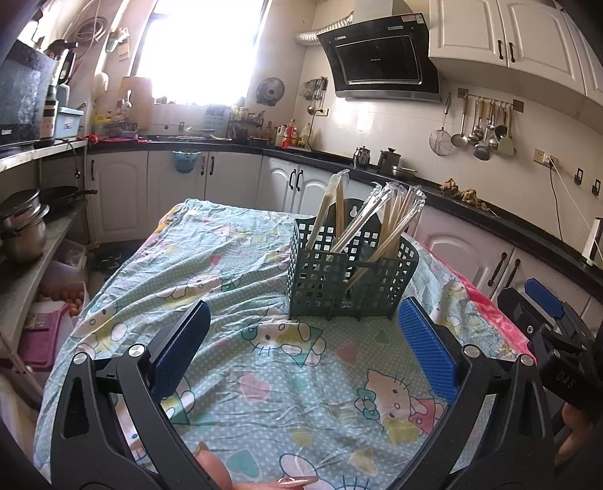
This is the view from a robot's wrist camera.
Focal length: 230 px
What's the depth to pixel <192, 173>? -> 1344 millimeters
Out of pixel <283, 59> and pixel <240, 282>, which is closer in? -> pixel <240, 282>
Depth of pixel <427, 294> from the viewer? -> 424 millimeters
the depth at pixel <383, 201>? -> 267 millimeters
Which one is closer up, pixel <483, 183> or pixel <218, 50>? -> pixel <483, 183>
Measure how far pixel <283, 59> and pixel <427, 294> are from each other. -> 2426 millimeters
